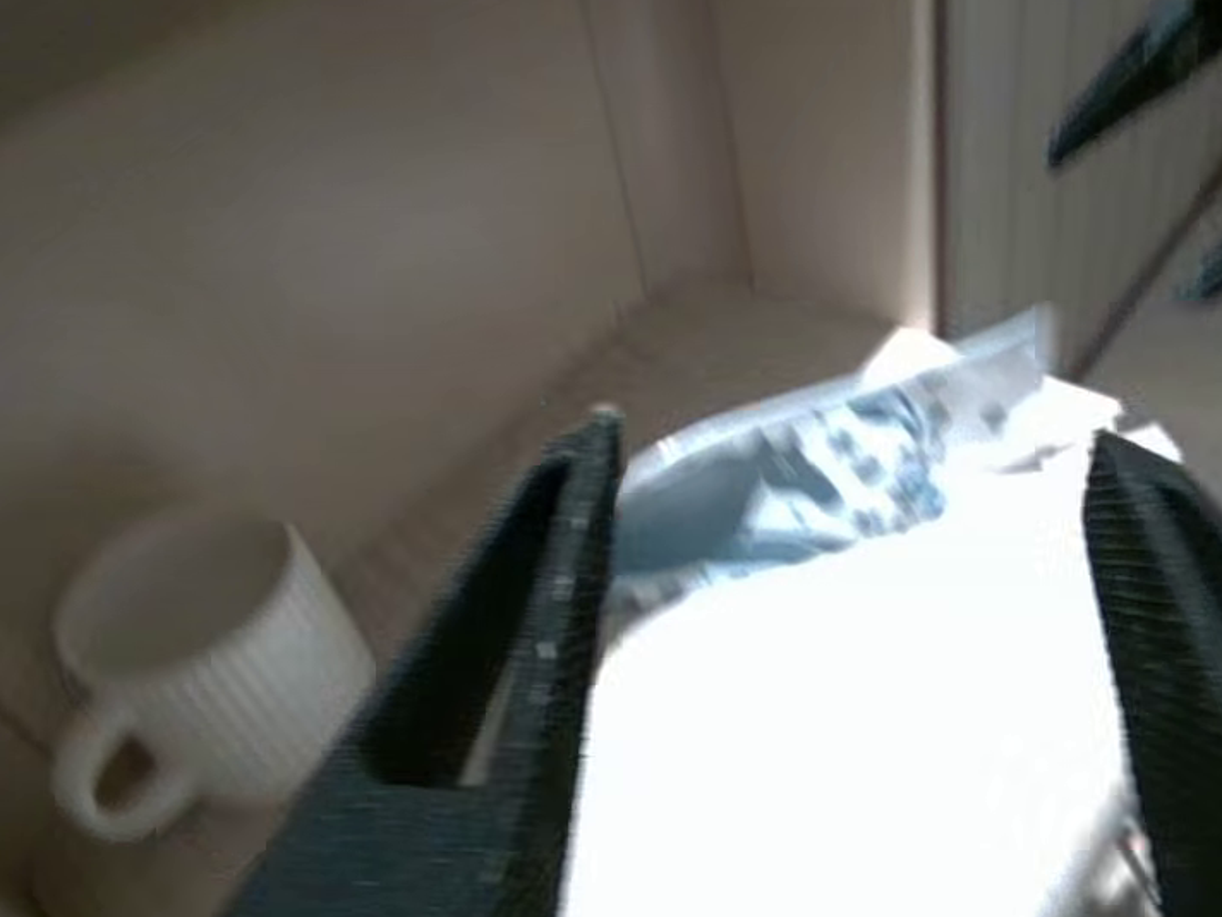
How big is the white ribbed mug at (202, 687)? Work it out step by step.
Actual span ~ 12.0 cm
Endpoints: (157, 516), (233, 802)
Apparent span = sqrt((233 - 157)**2 + (802 - 516)**2) = 296 px
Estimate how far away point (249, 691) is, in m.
0.422
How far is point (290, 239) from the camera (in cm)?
46.1
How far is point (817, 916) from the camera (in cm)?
40.1
